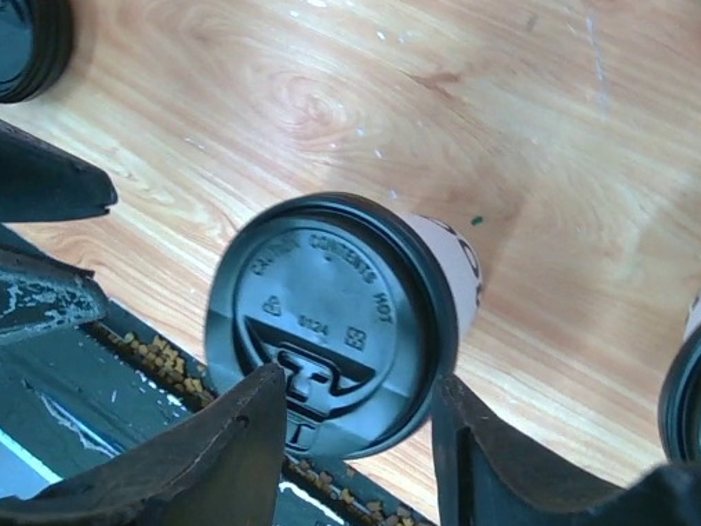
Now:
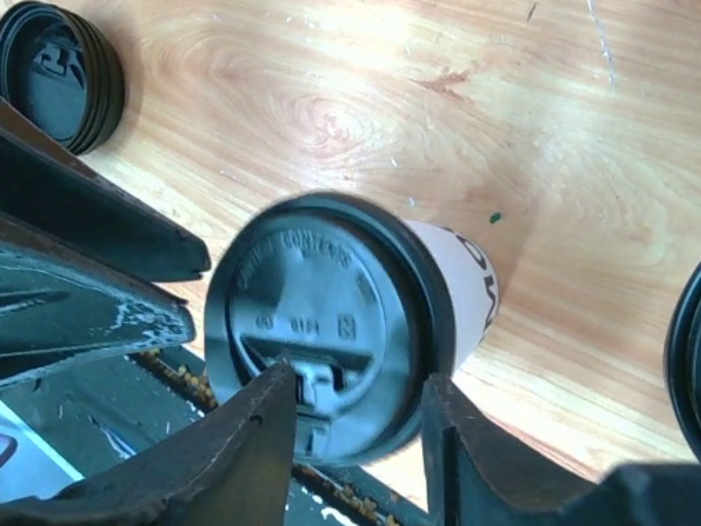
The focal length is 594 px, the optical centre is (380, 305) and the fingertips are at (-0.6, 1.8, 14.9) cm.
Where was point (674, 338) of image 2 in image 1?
[676, 387]
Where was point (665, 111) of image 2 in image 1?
[648, 139]
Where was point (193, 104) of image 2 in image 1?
[157, 62]
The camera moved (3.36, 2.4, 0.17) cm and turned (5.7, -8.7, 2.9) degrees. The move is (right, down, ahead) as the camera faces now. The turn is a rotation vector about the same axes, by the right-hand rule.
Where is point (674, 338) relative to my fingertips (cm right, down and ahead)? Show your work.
In image 1: (676, 387)
Lens distortion: small
Corrected for the turn = (676, 387) rotated by (-5.7, 8.7, -2.9) degrees = (812, 440)
Parallax in x = 812 − 674 = 138 px
Pixels from centre = 812 − 380 = 432 px
Depth = (focal length × move right − pixels from centre × move ahead) / parallax = (594 × 3.36 − 432 × 0.17) / 138 = (1995.84 − 73.44) / 138 = 1922.4 / 138 = 13.9 cm
Right of the camera = (x − centre x) × depth / focal length = (674 − 380) × 13.9 / 594 = 6.9 cm
Down from the camera = (y − centre y) × depth / focal length = (338 − 305) × 13.9 / 594 = 0.8 cm
From the fingertips = (right, down, depth) − fingertips = (6.9, 0.8, 13.9) − (-0.6, 1.8, 14.9) = (7.5, -1.0, -1.0) cm
Between the fingers? no
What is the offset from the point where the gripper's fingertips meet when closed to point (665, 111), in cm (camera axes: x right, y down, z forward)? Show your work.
In image 1: (648, 139)
Lens distortion: small
Corrected for the turn = (648, 139) rotated by (-5.7, 8.7, -2.9) degrees = (749, 174)
Parallax in x = 749 − 665 = 84 px
Pixels from centre = 749 − 380 = 369 px
Depth = (focal length × move right − pixels from centre × move ahead) / parallax = (594 × 3.36 − 369 × 0.17) / 84 = (1995.84 − 62.73) / 84 = 1933.11 / 84 = 23.0 cm
Right of the camera = (x − centre x) × depth / focal length = (665 − 380) × 23.0 / 594 = 11.0 cm
Down from the camera = (y − centre y) × depth / focal length = (111 − 305) × 23.0 / 594 = -7.5 cm
From the fingertips = (right, down, depth) − fingertips = (11.0, -7.5, 23.0) − (-0.6, 1.8, 14.9) = (11.6, -9.3, 8.1) cm
Between the fingers? no
